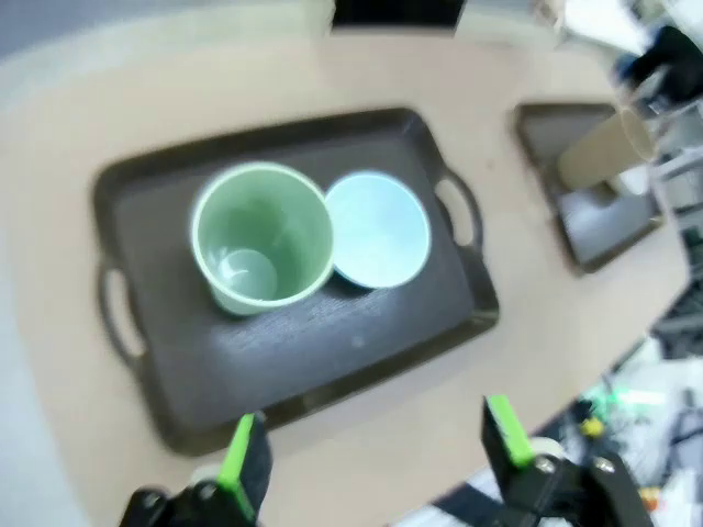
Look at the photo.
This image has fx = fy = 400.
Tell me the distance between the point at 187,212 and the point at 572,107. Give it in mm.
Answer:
660 millimetres
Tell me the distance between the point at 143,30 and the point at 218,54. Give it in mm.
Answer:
1240 millimetres
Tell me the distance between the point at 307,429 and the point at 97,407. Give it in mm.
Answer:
205 millimetres
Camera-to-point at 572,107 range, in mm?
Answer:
611 millimetres
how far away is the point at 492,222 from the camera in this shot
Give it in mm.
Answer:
497 millimetres
